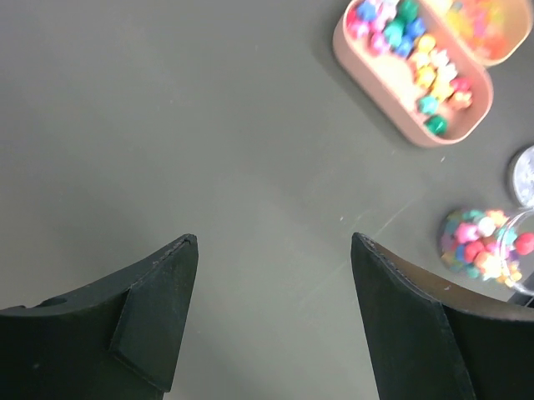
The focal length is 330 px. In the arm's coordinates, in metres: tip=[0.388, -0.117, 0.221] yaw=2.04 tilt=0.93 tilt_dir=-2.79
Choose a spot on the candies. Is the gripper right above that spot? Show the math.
Candies: at (467, 233)
Going straight down, the gripper lands at: (246, 228)
Offset right in the picture ≈ 0.240 m
Offset up in the picture ≈ -0.007 m
Picture right, in the arm's axes = (cos(yaw), sin(yaw)) = (cos(2.04), sin(2.04)) = (-0.452, 0.892)
Picture up, in the arm's axes = (-sin(yaw), cos(yaw)) = (-0.892, -0.452)
Move = offset right × picture right + offset up × picture up = 0.240 × (-0.452, 0.892) + (-0.007) × (-0.892, -0.452) = (-0.102, 0.217) m
New position = tip + move = (0.388, -0.117) + (-0.102, 0.217) = (0.286, 0.100) m
Distance to move = √((-0.102)² + 0.217²) = 0.240 m
Lined up (within 0.02 m)? 0.240 ≥ 0.02, so no
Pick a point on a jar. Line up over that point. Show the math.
Jar: at (488, 250)
Going straight down, the gripper lands at: (246, 228)
Offset right in the picture ≈ 0.257 m
Offset up in the picture ≈ -0.025 m
Picture right, in the arm's axes = (cos(yaw), sin(yaw)) = (cos(2.04), sin(2.04)) = (-0.452, 0.892)
Picture up, in the arm's axes = (-sin(yaw), cos(yaw)) = (-0.892, -0.452)
Move = offset right × picture right + offset up × picture up = 0.257 × (-0.452, 0.892) + (-0.025) × (-0.892, -0.452) = (-0.094, 0.241) m
New position = tip + move = (0.388, -0.117) + (-0.094, 0.241) = (0.294, 0.124) m
Distance to move = √((-0.094)² + 0.241²) = 0.259 m
Lined up before the move (within 0.02 m)? 0.259 ≥ 0.02, so no
